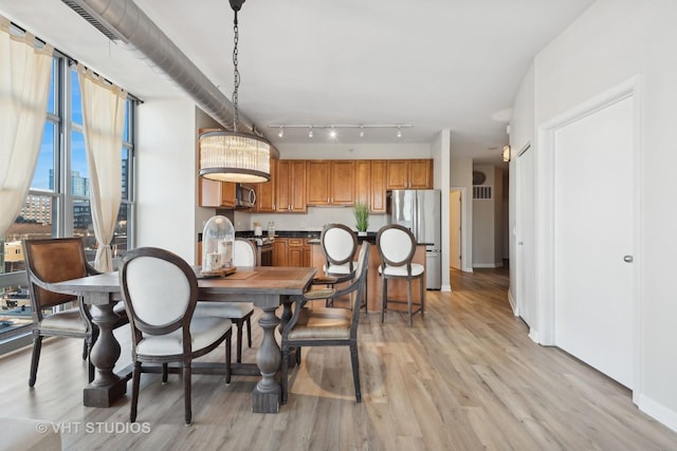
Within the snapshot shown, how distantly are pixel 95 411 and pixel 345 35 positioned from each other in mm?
3308

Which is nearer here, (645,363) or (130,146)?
(645,363)

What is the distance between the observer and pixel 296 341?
2.05m

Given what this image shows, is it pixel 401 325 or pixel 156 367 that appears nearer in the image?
pixel 156 367

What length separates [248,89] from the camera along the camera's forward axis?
4070 mm

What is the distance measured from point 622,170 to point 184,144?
4.67m

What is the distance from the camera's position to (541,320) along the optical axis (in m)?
3.11

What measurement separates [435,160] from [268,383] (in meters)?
5.41

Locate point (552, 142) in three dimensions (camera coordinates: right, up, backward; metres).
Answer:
(1.99, 0.78, -3.06)

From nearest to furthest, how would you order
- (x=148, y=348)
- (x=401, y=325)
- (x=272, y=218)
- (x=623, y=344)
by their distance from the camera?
(x=148, y=348), (x=623, y=344), (x=401, y=325), (x=272, y=218)

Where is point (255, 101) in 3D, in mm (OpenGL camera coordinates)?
(-1134, 1690, -4488)

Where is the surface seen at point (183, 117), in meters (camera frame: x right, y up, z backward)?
(-2.09, 1.45, -4.43)

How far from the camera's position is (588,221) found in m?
2.68

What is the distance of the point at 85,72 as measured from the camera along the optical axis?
341cm

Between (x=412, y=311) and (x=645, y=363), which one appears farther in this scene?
(x=412, y=311)

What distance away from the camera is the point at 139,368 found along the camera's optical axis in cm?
184

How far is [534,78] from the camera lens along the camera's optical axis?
3.28m

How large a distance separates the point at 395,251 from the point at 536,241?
1.41 m

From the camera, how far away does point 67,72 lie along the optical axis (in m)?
3.32

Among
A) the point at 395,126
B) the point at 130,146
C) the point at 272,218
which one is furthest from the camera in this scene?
the point at 272,218

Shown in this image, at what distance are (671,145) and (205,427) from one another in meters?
3.06

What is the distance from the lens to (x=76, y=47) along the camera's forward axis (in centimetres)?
306

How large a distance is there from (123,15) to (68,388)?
8.24 ft
